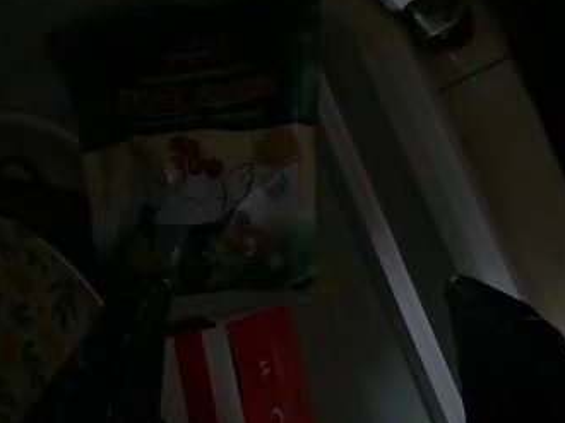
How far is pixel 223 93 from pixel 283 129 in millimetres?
34

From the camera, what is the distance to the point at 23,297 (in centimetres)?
31.1

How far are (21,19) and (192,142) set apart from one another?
95 millimetres

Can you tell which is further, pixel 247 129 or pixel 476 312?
pixel 247 129

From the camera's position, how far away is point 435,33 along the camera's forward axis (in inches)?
27.07

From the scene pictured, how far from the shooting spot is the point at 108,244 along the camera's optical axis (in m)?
0.341

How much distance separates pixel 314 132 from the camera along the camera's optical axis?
1.083 feet

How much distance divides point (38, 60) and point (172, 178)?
0.094 m

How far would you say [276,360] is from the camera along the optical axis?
33.2 cm

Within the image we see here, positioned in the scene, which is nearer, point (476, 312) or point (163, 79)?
point (476, 312)

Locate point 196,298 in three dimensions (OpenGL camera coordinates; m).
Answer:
(-0.042, -0.042, -0.337)

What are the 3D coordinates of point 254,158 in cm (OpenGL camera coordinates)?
(-1.3, 2.5, -32.8)

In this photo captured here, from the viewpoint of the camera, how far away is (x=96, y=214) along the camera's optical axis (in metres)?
0.342

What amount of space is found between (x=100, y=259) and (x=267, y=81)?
11.8 cm

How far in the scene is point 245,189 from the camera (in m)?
0.329

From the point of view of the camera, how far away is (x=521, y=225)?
2.298 feet

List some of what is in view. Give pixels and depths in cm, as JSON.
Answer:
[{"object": "patterned dish", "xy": [5, 310], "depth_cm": 31.4}, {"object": "green food packet", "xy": [213, 154], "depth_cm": 33.1}, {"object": "red carton", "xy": [254, 411], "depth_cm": 31.9}]
